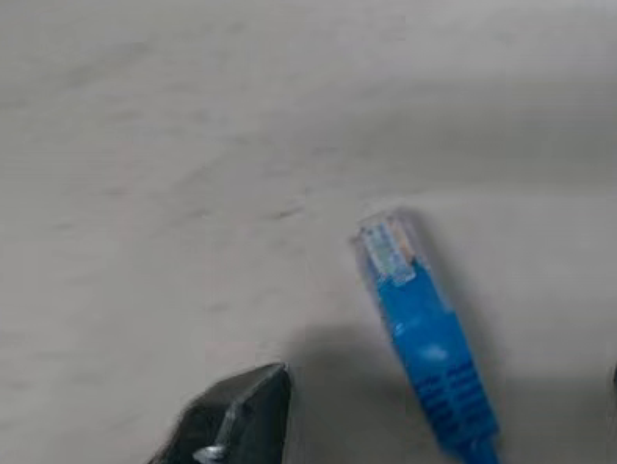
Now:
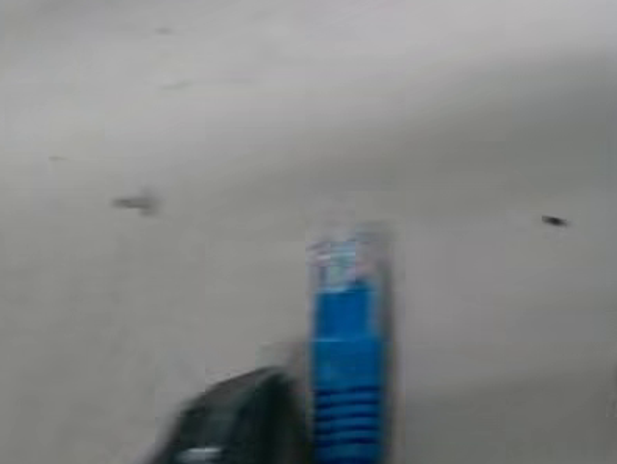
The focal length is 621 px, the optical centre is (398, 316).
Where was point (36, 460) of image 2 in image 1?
[578, 110]
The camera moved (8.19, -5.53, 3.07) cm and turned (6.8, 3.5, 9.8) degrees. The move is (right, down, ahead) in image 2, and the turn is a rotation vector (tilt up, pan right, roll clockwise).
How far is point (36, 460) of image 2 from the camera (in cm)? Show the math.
Match in image 1: (578, 110)
Lens distortion: small
Without the rotation = (578, 110) rotated by (-6.8, -3.5, -9.8) degrees = (503, 168)
Shift in x = 503 - 36 = 467 px
Pixels from centre = 503 - 398 = 105 px
Depth = (focal length * move right - pixels from centre * move ahead) / shift = (621 * 8.19 - 105 * 3.07) / 467 = (5085.99 - 322.35) / 467 = 4763.64 / 467 = 10.2 cm
